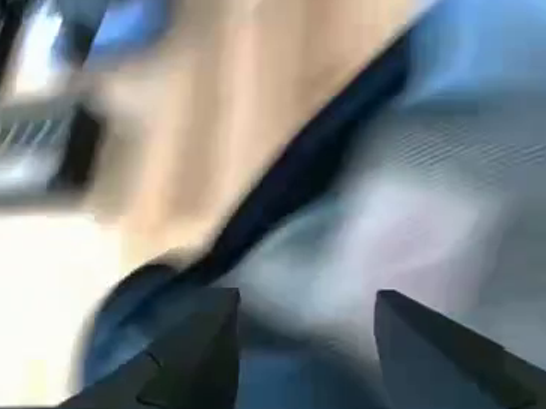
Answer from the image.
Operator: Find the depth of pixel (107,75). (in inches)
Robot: 19.0 in.
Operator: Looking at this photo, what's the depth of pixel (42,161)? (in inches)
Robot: 16.3 in.
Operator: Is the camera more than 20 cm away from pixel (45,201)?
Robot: Yes.
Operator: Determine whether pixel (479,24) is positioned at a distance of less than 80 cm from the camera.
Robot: Yes.
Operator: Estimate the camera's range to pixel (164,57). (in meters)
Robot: 0.458 m.
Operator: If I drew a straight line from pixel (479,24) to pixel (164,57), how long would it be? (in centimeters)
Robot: 27.3 cm.
